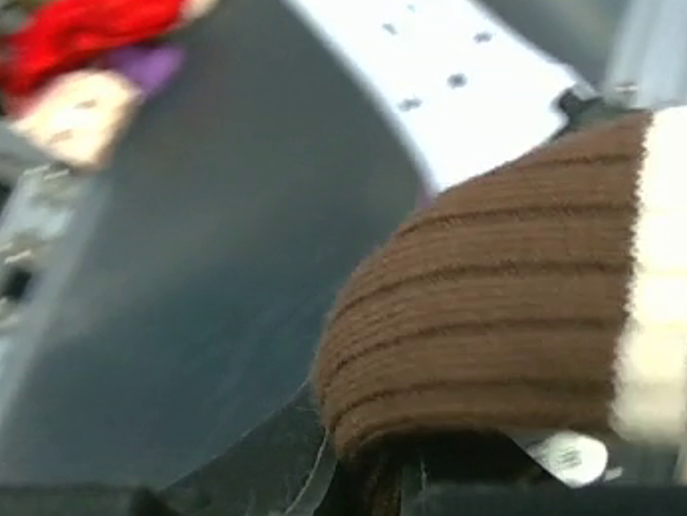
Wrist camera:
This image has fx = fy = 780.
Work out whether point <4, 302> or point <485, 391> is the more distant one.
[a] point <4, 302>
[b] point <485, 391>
a

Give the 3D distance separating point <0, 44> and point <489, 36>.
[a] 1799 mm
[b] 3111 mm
a

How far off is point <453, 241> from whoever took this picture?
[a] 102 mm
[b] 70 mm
a

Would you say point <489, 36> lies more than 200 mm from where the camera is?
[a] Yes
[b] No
a

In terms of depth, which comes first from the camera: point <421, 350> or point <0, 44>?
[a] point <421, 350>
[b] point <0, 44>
a

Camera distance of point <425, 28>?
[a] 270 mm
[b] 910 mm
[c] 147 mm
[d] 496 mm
a

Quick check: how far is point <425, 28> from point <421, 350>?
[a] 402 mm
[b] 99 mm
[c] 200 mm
c

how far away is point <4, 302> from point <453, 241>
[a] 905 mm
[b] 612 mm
b

